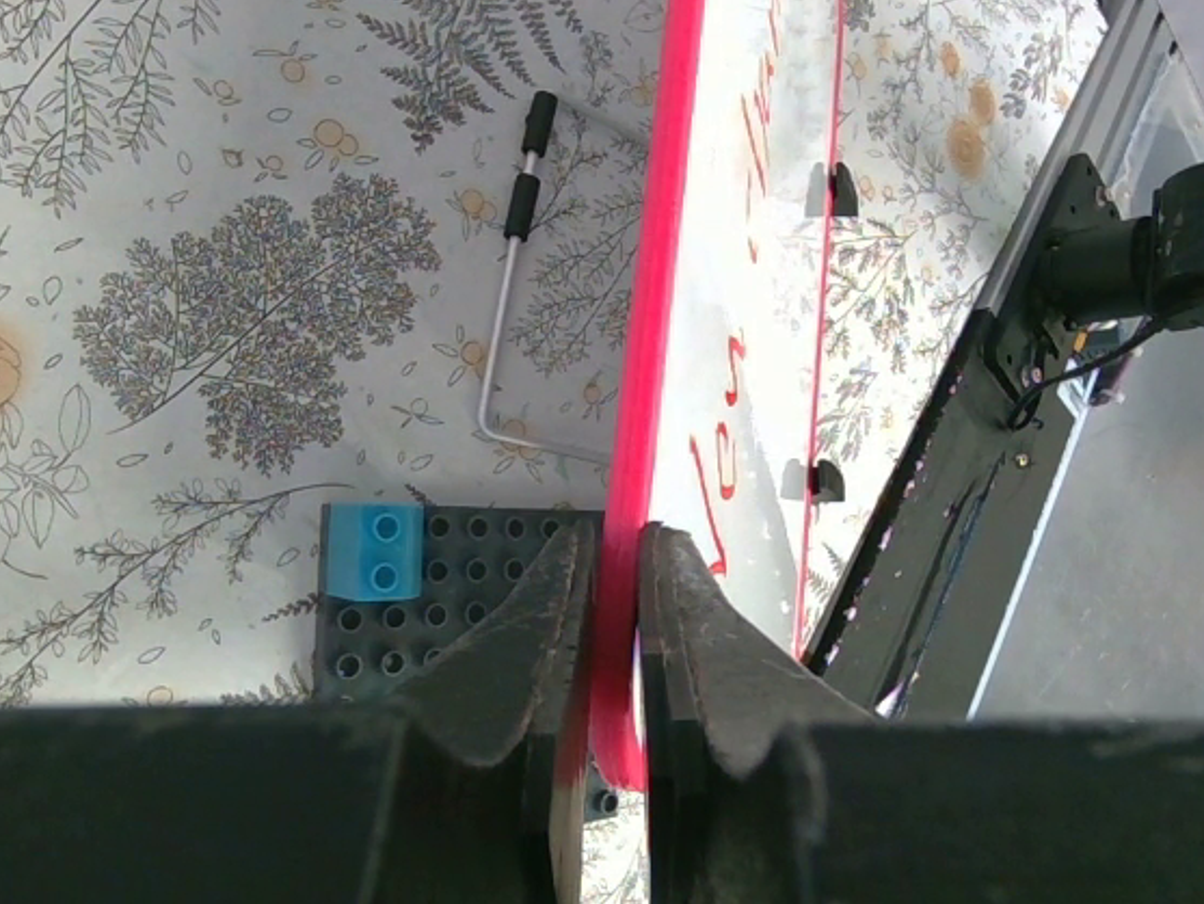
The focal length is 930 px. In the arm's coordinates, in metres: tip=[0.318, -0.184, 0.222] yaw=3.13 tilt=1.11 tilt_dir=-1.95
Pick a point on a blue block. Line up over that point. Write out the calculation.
Blue block: at (375, 550)
Going straight down, the gripper lands at: (271, 545)
Gap right in the image ~ 0.026 m
Gap up in the image ~ -0.001 m
Image right, in the arm's axes = (cos(yaw), sin(yaw)) = (cos(3.13), sin(3.13)) = (-1.000, 0.012)
Image up, in the arm's axes = (-sin(yaw), cos(yaw)) = (-0.012, -1.000)
Move = gap right * image right + gap up * image up = 0.026 * (-1.000, 0.012) + (-0.001) * (-0.012, -1.000) = (-0.026, 0.001) m
Goal = tip + move = (0.318, -0.184) + (-0.026, 0.001) = (0.292, -0.183) m
Length of the move = sqrt((-0.026)**2 + 0.001**2) = 0.026 m
Lined up before moving (within 0.02 m)? 0.026 >= 0.02, so no
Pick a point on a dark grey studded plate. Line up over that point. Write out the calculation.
Dark grey studded plate: at (455, 587)
Going straight down, the gripper lands at: (271, 545)
Gap right in the image ~ 0.064 m
Gap up in the image ~ -0.015 m
Image right, in the arm's axes = (cos(yaw), sin(yaw)) = (cos(3.13), sin(3.13)) = (-1.000, 0.012)
Image up, in the arm's axes = (-sin(yaw), cos(yaw)) = (-0.012, -1.000)
Move = gap right * image right + gap up * image up = 0.064 * (-1.000, 0.012) + (-0.015) * (-0.012, -1.000) = (-0.064, 0.016) m
Goal = tip + move = (0.318, -0.184) + (-0.064, 0.016) = (0.254, -0.168) m
Length of the move = sqrt((-0.064)**2 + 0.016**2) = 0.066 m
Lined up before moving (within 0.02 m)? 0.066 >= 0.02, so no
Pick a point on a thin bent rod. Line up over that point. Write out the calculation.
Thin bent rod: at (524, 197)
Going straight down, the gripper lands at: (271, 545)
Gap right in the image ~ 0.090 m
Gap up in the image ~ 0.141 m
Image right, in the arm's axes = (cos(yaw), sin(yaw)) = (cos(3.13), sin(3.13)) = (-1.000, 0.012)
Image up, in the arm's axes = (-sin(yaw), cos(yaw)) = (-0.012, -1.000)
Move = gap right * image right + gap up * image up = 0.090 * (-1.000, 0.012) + 0.141 * (-0.012, -1.000) = (-0.092, -0.140) m
Goal = tip + move = (0.318, -0.184) + (-0.092, -0.140) = (0.226, -0.324) m
Length of the move = sqrt((-0.092)**2 + (-0.140)**2) = 0.168 m
Lined up before moving (within 0.02 m)? 0.168 >= 0.02, so no
